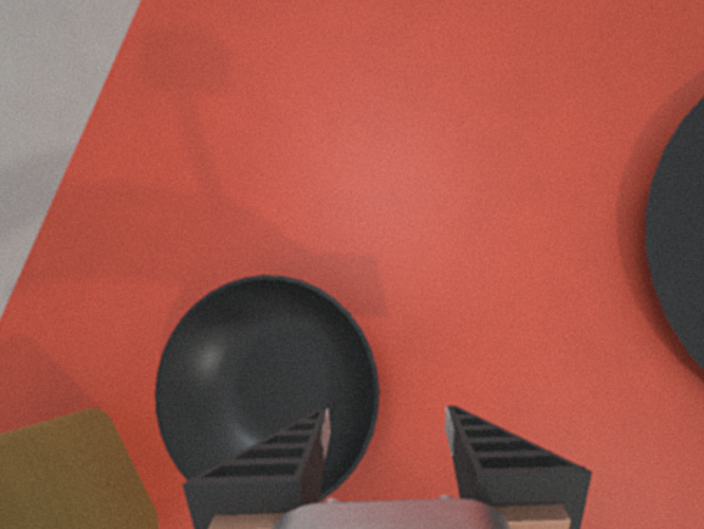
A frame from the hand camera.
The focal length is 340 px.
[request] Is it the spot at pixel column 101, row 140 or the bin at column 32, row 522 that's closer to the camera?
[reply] The bin at column 32, row 522.
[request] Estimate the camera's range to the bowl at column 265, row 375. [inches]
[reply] About 9.9 inches.
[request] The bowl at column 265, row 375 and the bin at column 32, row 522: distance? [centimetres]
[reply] About 14.0 centimetres.
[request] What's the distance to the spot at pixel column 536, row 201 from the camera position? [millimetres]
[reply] About 230 millimetres.
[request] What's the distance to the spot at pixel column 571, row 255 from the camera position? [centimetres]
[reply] About 22.0 centimetres.
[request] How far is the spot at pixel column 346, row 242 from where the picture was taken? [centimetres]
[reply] About 25.7 centimetres.
